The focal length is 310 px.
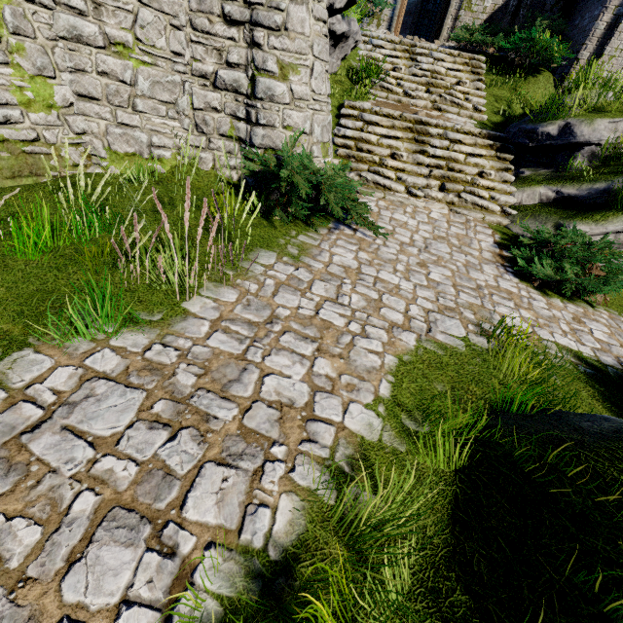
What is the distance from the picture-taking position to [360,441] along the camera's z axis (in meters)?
2.55

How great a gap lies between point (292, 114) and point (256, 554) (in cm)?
631

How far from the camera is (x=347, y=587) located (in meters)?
1.61

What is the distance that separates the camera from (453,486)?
243 cm

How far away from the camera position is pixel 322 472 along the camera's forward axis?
6.98 feet

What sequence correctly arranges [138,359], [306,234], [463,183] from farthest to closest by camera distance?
[463,183] > [306,234] > [138,359]

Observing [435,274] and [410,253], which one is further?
[410,253]

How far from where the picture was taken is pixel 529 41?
33.9ft

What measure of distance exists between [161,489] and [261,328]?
5.59 feet

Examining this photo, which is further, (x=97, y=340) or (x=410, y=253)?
(x=410, y=253)

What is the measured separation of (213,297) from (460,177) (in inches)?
291

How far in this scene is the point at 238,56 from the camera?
552 centimetres

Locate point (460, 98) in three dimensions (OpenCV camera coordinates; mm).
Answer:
(4827, -6871, 10062)

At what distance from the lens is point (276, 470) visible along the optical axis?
2.11 meters

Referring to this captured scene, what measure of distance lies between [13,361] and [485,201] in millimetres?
9026

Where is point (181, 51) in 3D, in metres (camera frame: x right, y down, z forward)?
(-2.30, -4.60, 5.50)

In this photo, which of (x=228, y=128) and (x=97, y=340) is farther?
(x=228, y=128)

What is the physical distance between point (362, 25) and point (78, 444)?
16.6m

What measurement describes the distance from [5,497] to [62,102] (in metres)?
6.25

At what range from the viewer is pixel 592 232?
260 inches

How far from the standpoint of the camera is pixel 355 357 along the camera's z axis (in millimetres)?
3273

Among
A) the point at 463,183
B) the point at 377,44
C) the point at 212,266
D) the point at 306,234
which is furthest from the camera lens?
the point at 377,44

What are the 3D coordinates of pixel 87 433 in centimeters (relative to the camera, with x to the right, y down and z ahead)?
(-150, 82, 209)
